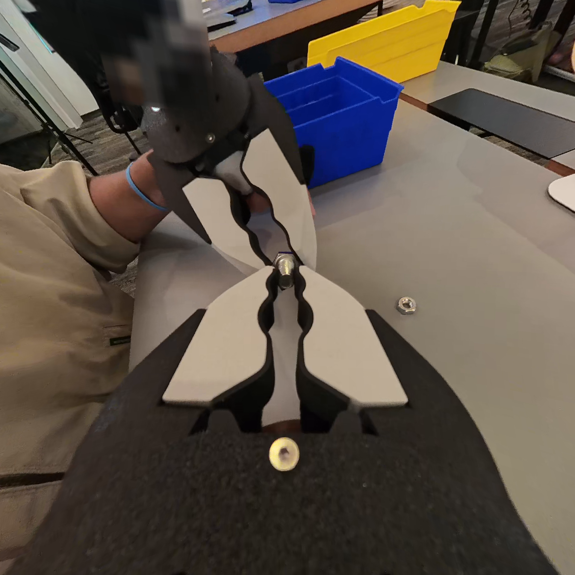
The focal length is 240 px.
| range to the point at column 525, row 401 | 18.7 cm |
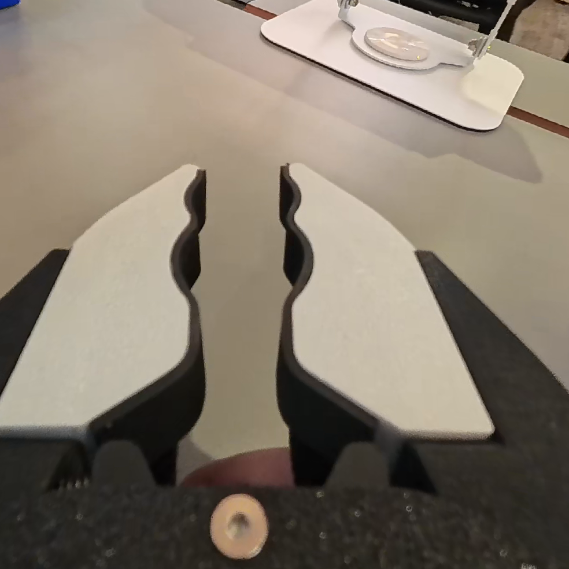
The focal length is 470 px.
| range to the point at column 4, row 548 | 5.0 cm |
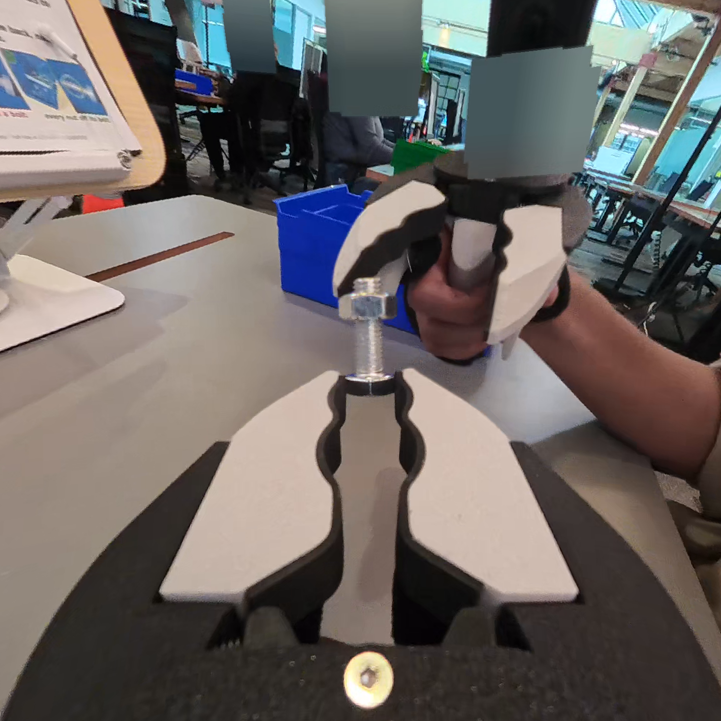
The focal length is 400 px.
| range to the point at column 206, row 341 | 38.3 cm |
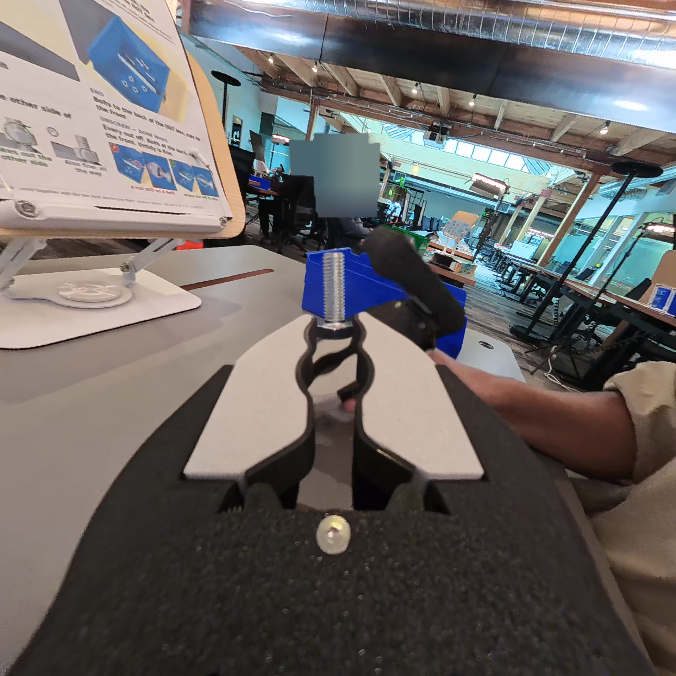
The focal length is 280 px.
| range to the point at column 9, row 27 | 21.7 cm |
